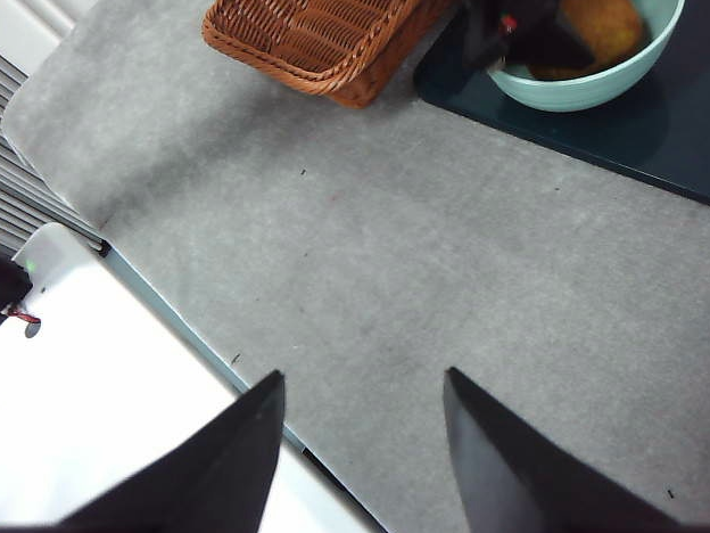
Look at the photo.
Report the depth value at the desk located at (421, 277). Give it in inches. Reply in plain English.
The range from the camera to the desk located at (421, 277) is 13.4 inches.
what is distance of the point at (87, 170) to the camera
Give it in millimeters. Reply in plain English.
Looking through the camera, the point at (87, 170) is about 543 millimeters away.
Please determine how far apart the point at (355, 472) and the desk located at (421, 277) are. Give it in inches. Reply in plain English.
The direct distance between the point at (355, 472) and the desk located at (421, 277) works out to 5.0 inches.
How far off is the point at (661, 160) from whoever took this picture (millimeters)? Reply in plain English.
The camera is separated from the point at (661, 160) by 305 millimeters.
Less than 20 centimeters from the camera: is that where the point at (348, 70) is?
No
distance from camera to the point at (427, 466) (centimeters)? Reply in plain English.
The point at (427, 466) has a depth from the camera of 29.3 centimeters.
